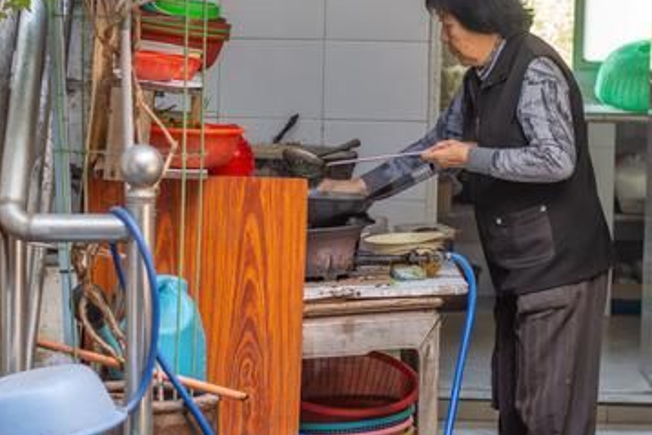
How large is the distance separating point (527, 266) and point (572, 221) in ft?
0.74

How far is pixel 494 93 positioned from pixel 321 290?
1.01 m

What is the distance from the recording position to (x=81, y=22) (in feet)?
18.9

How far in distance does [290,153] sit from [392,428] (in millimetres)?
1019

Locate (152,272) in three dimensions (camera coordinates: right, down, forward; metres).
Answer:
(-0.41, 0.13, 4.05)

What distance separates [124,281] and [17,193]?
0.36 metres

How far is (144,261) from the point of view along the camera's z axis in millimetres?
4077

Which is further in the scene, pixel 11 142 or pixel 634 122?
pixel 634 122

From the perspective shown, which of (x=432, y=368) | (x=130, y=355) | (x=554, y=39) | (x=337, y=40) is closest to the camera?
(x=130, y=355)

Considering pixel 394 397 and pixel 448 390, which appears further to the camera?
pixel 448 390

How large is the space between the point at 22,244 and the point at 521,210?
2134 mm

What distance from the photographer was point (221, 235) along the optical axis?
5.35 m

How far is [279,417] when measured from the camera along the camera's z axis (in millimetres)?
5522

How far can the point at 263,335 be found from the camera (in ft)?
17.9

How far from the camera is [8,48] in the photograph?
489cm

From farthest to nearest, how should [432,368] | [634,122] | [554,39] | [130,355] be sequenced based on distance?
[554,39] > [634,122] > [432,368] > [130,355]

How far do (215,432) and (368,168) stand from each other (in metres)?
2.72

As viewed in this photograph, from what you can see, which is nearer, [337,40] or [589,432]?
[589,432]

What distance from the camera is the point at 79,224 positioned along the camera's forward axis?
13.5 feet

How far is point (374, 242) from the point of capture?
609cm

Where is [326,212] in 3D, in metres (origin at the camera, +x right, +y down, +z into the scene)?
(0.00, -0.02, 5.82)

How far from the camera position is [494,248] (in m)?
6.08

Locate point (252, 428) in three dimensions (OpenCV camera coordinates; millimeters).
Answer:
(-234, 671, 5513)
